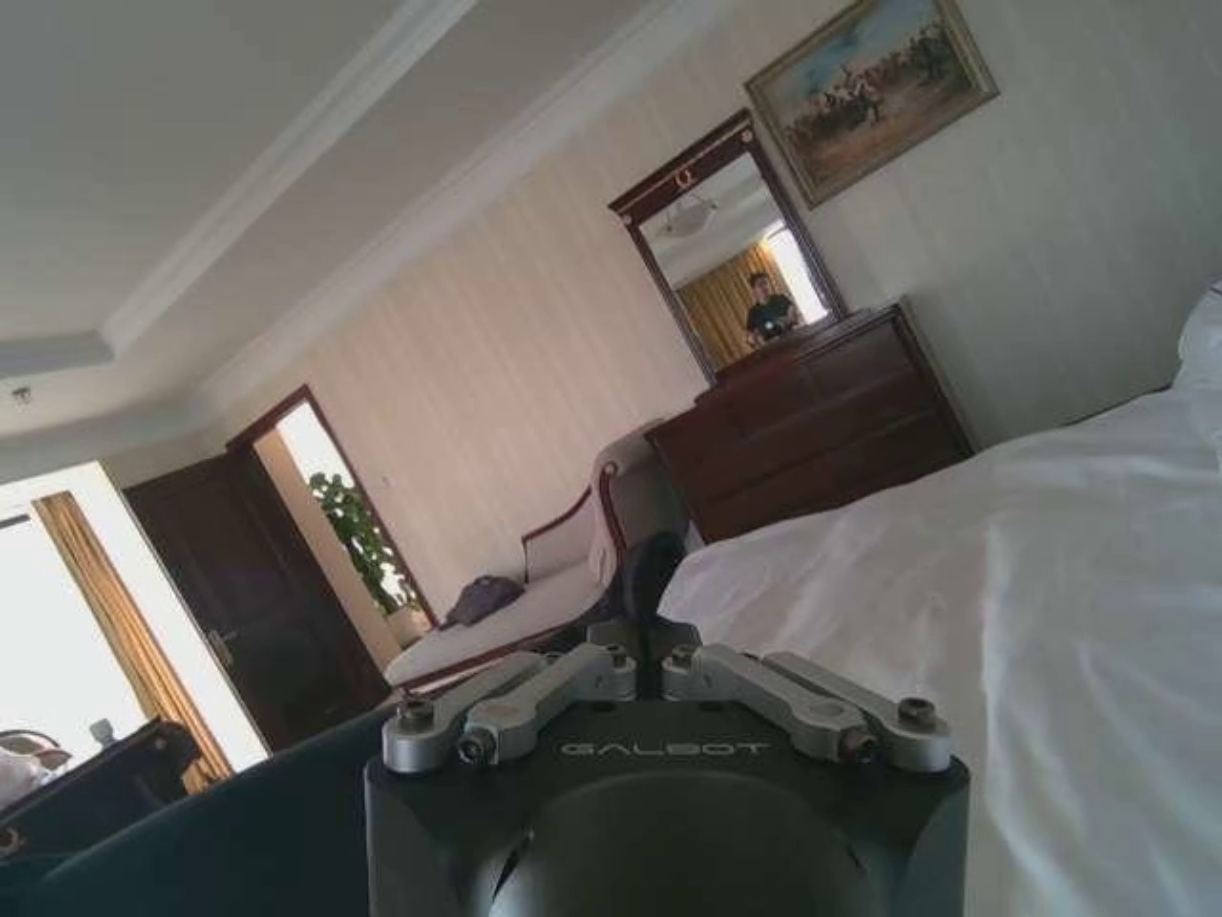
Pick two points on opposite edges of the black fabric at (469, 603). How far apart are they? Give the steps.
Physical span ≈ 41.9 cm
Edges: (447, 617), (512, 580)
Span in pixels = sqrt((512 - 447)^2 + (617 - 580)^2) = 75 px
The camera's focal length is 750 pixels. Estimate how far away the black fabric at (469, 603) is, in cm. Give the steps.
Distance = focal length * physical span / span in pixels = 750 * 41.9 / 75 = 419.0 cm
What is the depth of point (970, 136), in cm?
289.3
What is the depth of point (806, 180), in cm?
316.2
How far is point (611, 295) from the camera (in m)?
3.672
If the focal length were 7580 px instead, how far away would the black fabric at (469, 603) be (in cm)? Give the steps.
Distance = focal length * physical span / span in pixels = 7580 * 41.9 / 75 = 4234.7 cm
